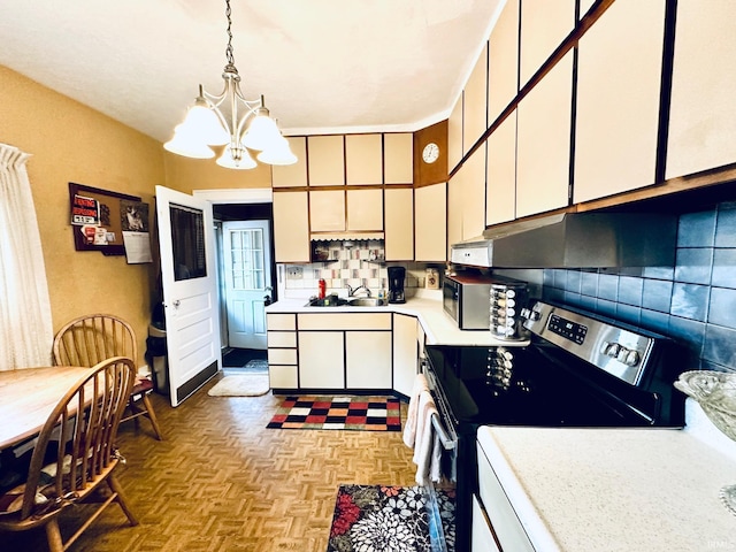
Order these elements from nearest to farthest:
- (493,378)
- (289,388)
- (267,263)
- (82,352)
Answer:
(493,378), (82,352), (289,388), (267,263)

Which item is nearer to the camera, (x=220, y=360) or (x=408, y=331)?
(x=408, y=331)

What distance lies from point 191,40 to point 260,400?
274cm

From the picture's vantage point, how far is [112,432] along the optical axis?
151 centimetres

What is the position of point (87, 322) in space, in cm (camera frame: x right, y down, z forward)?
(-214, 36, 242)

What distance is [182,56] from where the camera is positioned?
1.87m

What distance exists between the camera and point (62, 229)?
2.31m

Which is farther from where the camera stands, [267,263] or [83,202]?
[267,263]

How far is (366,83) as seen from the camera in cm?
220

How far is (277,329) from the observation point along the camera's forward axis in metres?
2.93

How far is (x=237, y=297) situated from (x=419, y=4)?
403 centimetres

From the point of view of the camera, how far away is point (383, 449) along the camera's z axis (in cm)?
221

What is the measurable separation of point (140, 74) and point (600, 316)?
2905 millimetres

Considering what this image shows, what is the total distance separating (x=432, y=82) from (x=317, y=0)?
1.02m

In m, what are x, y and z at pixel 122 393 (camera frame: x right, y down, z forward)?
(-1.19, 0.57, 1.54)

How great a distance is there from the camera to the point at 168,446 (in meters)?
2.28

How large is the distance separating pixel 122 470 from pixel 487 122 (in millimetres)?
3055

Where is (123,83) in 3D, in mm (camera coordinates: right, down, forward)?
(-1672, -1318, 2164)

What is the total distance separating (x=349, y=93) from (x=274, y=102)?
0.61 m

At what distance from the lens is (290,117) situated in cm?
278

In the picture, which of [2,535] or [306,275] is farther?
[306,275]

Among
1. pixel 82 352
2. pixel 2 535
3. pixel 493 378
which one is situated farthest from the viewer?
pixel 82 352

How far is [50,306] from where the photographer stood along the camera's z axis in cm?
213
